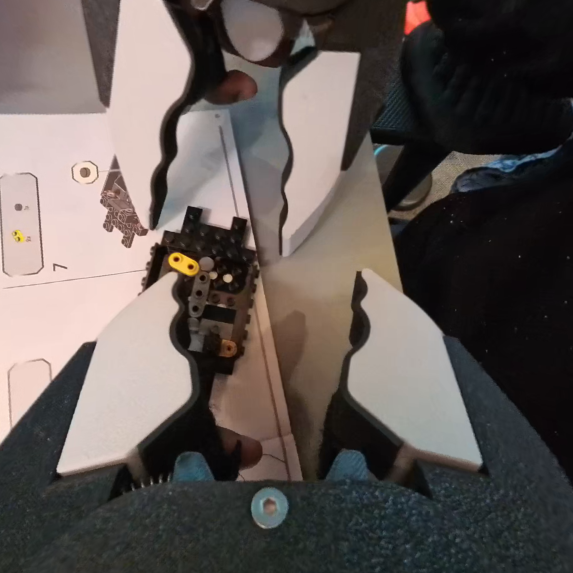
| camera range to the lego model located at column 207, row 294 | 161 mm. |
| the drawing located at column 121, row 218 depth (from camera) | 162 mm. |
| the paper instructions located at column 61, row 242 distance from viewpoint | 153 mm. |
| pixel column 423, row 511 distance from viewpoint | 50 mm. |
| pixel column 27, row 567 observed depth | 44 mm. |
| Euclidean distance the drawing located at column 121, row 218 to the paper instructions located at column 61, row 242 | 31 mm. |
| pixel column 471, row 166/pixel column 64, row 93 closer to camera | Pixel column 64, row 93. |
